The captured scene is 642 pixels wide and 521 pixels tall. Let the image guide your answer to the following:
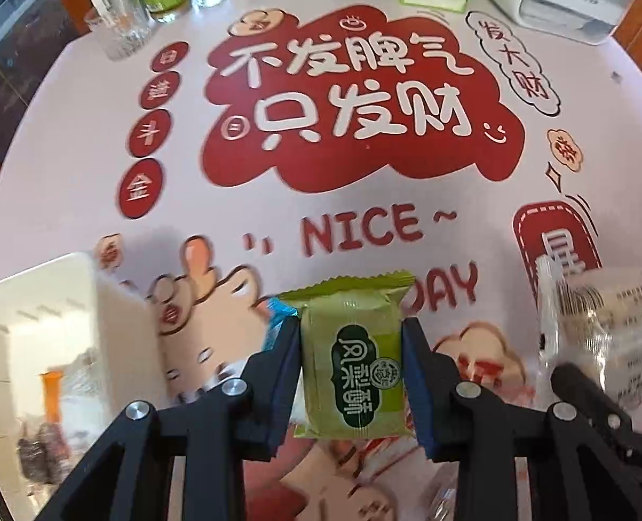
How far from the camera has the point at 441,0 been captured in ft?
1.05

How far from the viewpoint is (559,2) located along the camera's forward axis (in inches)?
9.96

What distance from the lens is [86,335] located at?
218 mm

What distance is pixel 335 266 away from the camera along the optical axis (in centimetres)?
23.3

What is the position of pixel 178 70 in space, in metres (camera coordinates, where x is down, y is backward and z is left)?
(-0.215, -0.308, 0.170)

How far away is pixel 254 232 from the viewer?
243 millimetres

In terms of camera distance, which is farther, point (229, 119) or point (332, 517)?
point (229, 119)

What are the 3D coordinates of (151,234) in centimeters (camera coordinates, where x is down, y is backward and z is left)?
(-2.0, -24.6, 14.1)

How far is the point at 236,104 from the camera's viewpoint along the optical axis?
284 mm

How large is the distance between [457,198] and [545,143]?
0.450ft

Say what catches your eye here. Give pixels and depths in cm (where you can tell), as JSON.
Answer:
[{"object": "green snack packet", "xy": [354, 363], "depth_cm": 10.4}, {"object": "glass", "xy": [119, 27]}, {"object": "white bin", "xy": [44, 337]}]

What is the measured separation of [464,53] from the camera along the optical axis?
0.994 ft

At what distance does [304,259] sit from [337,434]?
0.473 ft

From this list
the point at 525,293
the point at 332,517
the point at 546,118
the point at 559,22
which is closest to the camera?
the point at 332,517

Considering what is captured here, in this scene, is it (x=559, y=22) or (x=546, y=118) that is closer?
(x=546, y=118)

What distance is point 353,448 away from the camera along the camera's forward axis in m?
0.20

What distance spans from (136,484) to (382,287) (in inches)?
3.87

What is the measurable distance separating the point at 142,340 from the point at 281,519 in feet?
0.52
